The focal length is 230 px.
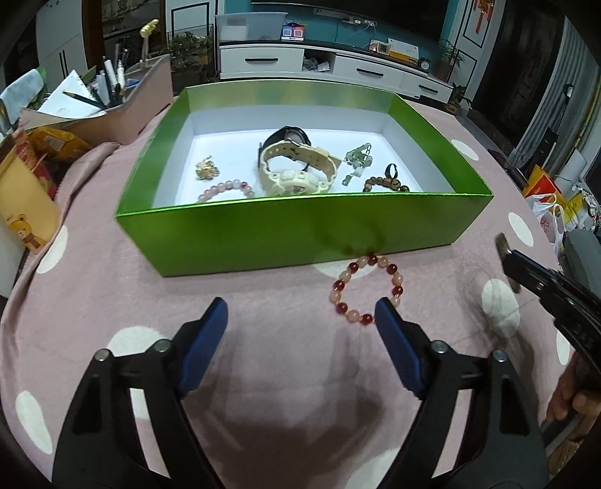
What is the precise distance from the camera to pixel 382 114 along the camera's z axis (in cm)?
28.2

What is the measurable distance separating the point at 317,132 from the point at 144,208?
9.34 inches

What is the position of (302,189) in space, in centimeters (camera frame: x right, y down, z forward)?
(0.2, -3.7, 17.1)

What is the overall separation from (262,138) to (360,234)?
7.34 inches

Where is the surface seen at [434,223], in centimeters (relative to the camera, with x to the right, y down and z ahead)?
(10.5, -1.2, 15.8)

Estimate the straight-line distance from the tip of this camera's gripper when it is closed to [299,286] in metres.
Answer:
0.034

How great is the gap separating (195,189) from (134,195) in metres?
0.092

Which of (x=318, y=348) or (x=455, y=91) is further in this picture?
(x=455, y=91)

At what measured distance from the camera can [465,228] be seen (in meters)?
0.179

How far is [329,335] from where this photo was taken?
14.5 centimetres

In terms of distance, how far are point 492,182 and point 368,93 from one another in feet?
0.920

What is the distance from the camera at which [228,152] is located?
9.56 inches

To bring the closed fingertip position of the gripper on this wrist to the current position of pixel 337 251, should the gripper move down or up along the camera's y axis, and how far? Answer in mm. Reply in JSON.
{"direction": "up", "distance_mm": 26}

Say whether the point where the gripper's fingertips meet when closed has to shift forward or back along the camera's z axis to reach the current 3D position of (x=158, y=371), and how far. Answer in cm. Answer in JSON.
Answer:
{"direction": "back", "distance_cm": 7.7}

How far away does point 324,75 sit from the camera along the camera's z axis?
1.426 meters

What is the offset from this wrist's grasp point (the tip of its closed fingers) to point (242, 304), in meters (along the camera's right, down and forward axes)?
(-0.040, 0.011, 0.021)

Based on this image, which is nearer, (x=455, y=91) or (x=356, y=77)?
(x=356, y=77)

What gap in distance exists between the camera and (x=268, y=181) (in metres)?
0.178

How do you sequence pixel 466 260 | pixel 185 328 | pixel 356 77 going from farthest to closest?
pixel 356 77 → pixel 466 260 → pixel 185 328

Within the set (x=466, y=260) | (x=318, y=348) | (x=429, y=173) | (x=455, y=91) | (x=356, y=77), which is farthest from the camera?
(x=455, y=91)

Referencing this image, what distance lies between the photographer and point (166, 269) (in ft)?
0.475

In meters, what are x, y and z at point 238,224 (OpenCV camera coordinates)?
(-0.033, -0.007, 0.120)

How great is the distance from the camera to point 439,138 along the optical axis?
19.7 centimetres

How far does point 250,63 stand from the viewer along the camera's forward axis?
4.165ft

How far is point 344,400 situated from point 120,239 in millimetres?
225

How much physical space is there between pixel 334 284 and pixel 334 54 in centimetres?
180.0
